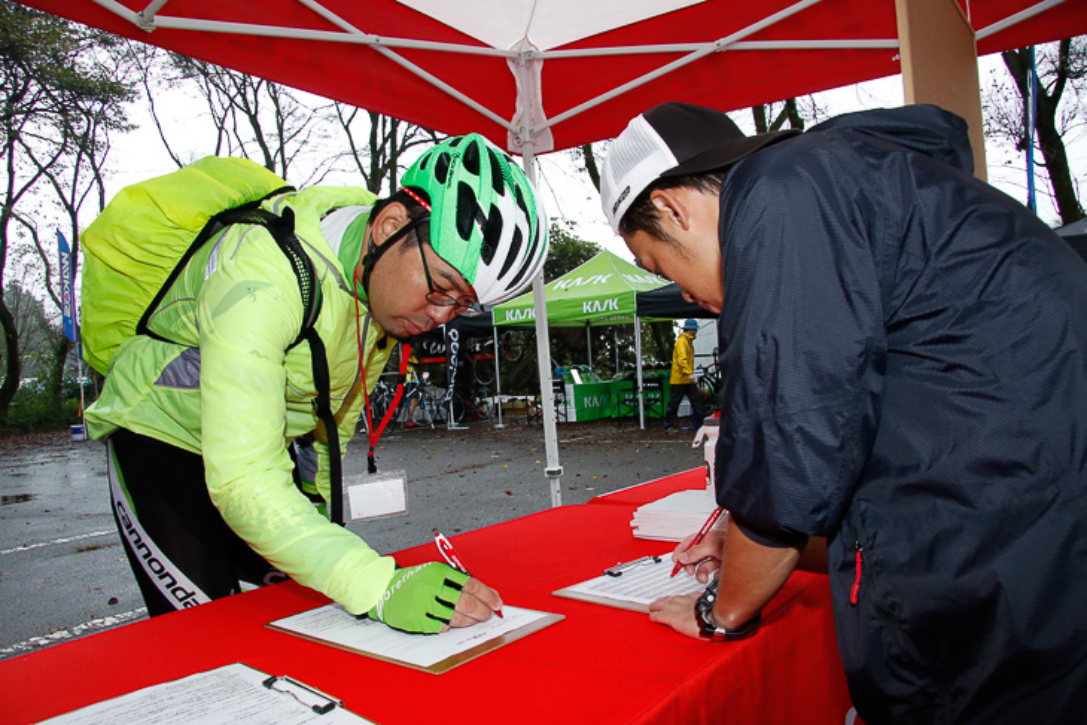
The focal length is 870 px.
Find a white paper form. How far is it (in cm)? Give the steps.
Pixel: (414, 643)
Edges: (268, 626), (557, 620)
Size in pixels = √((557 − 268)² + (626 − 620)²) = 289 px
True size ≈ 31.4 cm
Depth = focal length × true size / size in pixels = 870 × 31.4 / 289 = 94.5 cm
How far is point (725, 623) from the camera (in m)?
0.886
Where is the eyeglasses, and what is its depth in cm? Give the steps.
Pixel: (444, 295)
Edges: (419, 240), (469, 316)
Size in pixels = √((469 − 419)² + (316 − 240)²) = 91 px
True size ≈ 12.5 cm
Depth = focal length × true size / size in pixels = 870 × 12.5 / 91 = 119.5 cm
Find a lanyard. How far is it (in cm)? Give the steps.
Pixel: (367, 392)
Edges: (356, 270), (375, 472)
Size in pixels = √((375 − 356)² + (472 − 270)²) = 203 px
True size ≈ 30.7 cm
Depth = focal length × true size / size in pixels = 870 × 30.7 / 203 = 131.6 cm
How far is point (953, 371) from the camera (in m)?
0.714
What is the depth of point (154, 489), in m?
1.200
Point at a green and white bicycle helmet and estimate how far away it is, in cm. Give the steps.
Pixel: (481, 215)
Edges: (444, 142), (520, 291)
Size in pixels = √((520 − 444)² + (291 − 142)²) = 167 px
True size ≈ 22.0 cm
Depth = focal length × true size / size in pixels = 870 × 22.0 / 167 = 114.6 cm
